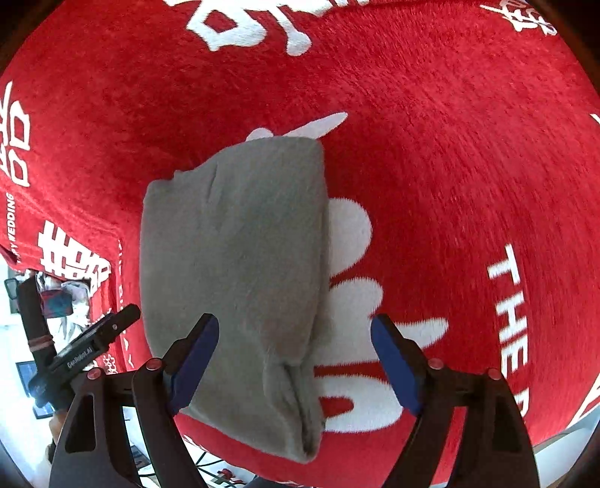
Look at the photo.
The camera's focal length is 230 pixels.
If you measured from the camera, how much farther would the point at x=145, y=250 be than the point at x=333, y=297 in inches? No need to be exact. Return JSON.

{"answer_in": 3}

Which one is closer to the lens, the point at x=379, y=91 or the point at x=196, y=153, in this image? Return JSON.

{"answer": "point at x=379, y=91"}

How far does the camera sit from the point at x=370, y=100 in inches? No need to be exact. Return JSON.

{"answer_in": 7}

